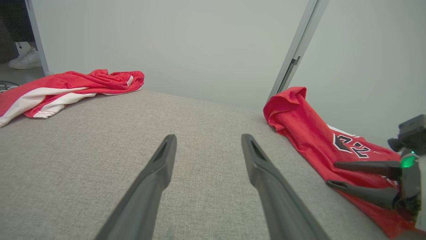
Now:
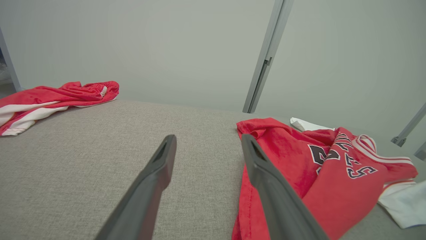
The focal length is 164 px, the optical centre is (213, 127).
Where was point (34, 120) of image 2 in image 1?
[63, 105]
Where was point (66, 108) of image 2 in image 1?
[94, 94]
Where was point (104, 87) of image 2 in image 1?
[131, 77]
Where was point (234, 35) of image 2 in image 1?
[262, 31]
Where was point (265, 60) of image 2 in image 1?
[293, 59]
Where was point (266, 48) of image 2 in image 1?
[295, 47]
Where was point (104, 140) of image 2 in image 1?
[131, 130]
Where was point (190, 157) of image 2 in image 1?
[216, 155]
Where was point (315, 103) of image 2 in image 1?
[340, 109]
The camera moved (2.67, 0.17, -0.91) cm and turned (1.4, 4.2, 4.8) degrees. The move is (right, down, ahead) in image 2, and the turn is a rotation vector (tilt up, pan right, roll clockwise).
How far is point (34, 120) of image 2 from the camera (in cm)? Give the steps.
In image 1: (63, 105)
Lens distortion: too large to triangulate
Estimated depth: about 27.5 cm
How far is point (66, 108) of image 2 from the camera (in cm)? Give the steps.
In image 1: (94, 94)
Lens distortion: too large to triangulate
Estimated depth: about 32.6 cm
